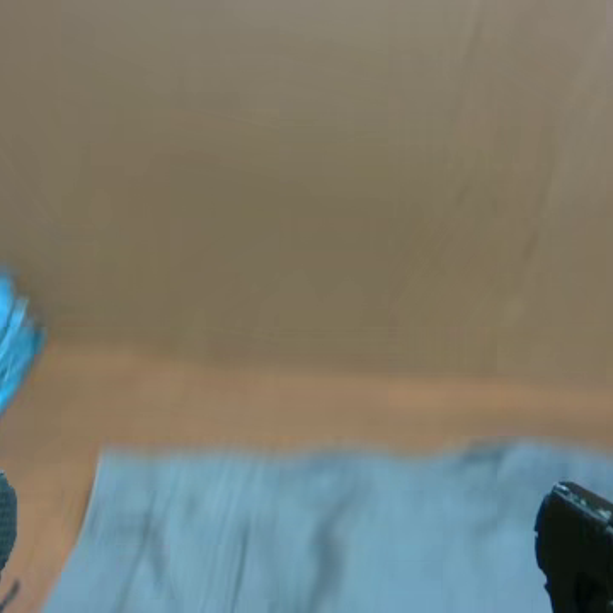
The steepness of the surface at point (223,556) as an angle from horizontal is 4°.
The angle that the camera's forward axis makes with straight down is 71°.
